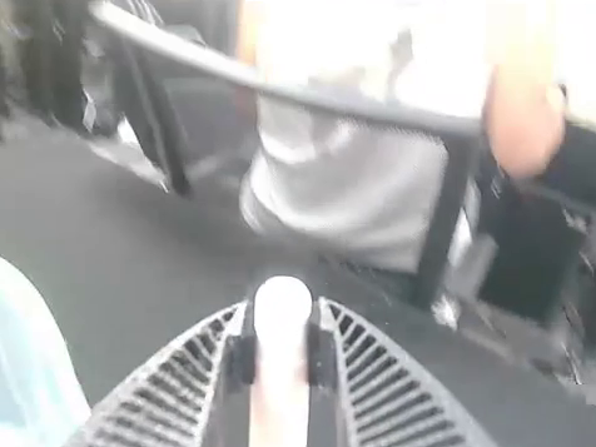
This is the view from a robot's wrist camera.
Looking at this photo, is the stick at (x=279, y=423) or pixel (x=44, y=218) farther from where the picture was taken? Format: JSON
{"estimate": "pixel (x=44, y=218)"}
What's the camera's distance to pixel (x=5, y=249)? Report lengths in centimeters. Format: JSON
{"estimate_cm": 53.7}
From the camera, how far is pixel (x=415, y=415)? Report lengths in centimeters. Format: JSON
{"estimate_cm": 9.2}
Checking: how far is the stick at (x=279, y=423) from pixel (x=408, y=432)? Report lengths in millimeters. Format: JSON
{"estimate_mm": 51}
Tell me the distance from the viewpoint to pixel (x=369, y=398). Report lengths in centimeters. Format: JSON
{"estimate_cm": 9.8}
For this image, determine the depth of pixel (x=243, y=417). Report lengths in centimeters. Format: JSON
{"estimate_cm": 41.3}
